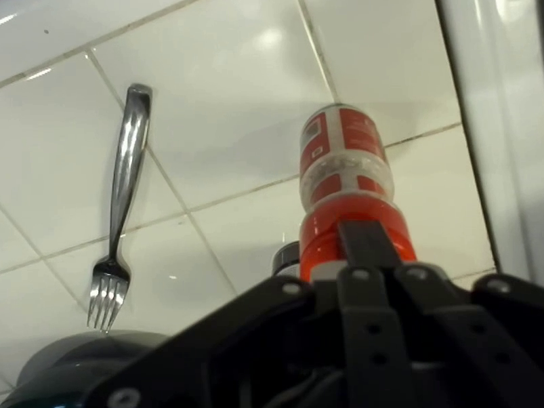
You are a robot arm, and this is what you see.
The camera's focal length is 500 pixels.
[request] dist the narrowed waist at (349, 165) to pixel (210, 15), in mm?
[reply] 107
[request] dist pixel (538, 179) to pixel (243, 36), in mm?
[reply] 188
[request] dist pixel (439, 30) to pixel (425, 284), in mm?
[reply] 162
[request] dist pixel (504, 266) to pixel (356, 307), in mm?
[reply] 255
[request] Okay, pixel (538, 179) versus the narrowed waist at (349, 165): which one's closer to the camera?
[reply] narrowed waist at (349, 165)
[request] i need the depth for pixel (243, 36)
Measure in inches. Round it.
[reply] 10
